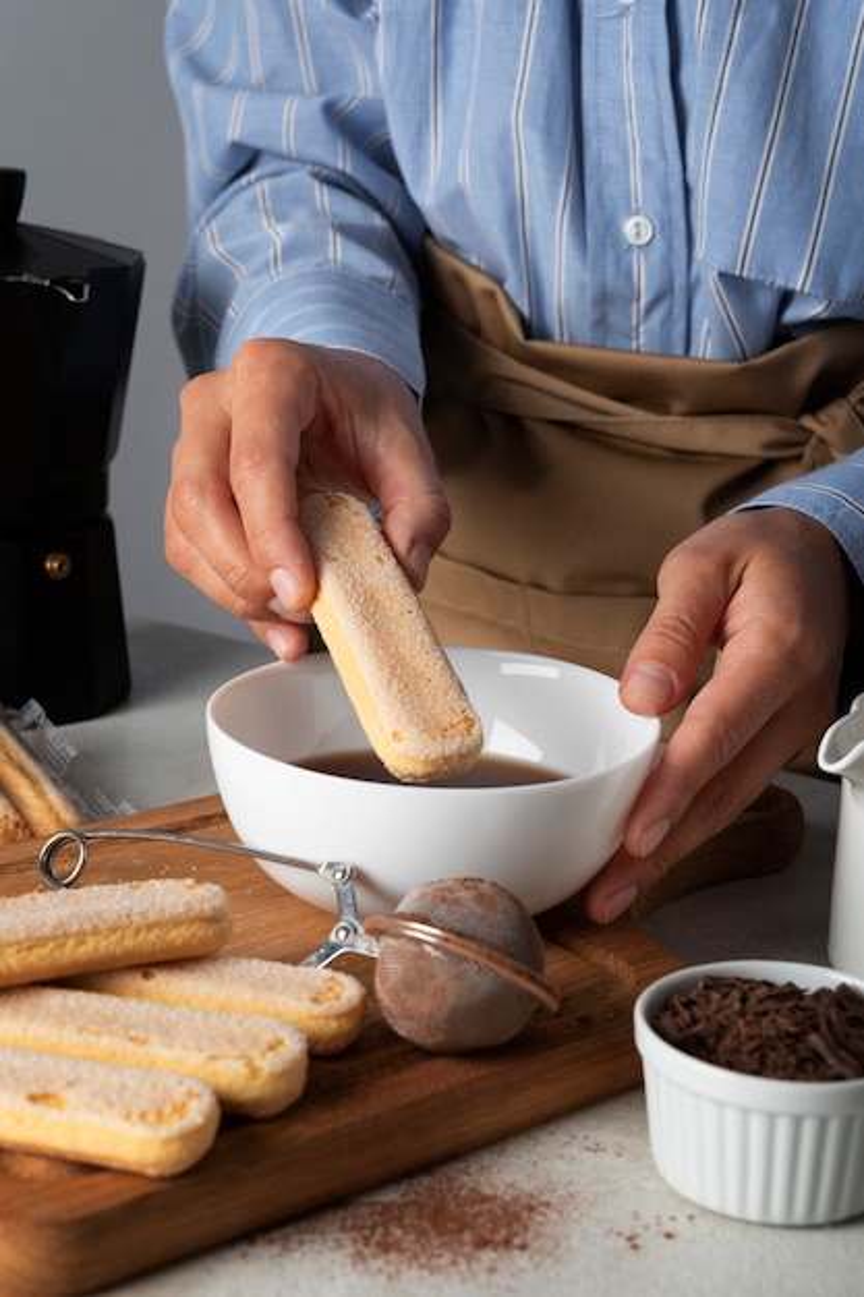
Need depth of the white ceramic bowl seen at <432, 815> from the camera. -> 0.915 m
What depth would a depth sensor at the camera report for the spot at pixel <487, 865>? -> 0.926 m
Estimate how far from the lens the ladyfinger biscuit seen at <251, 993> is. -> 0.855 m
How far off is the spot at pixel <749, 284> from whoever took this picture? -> 1.182 m
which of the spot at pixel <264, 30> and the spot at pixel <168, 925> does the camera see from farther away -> the spot at pixel <264, 30>
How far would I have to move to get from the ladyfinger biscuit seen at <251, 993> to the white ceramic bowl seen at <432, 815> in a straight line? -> 0.097 m
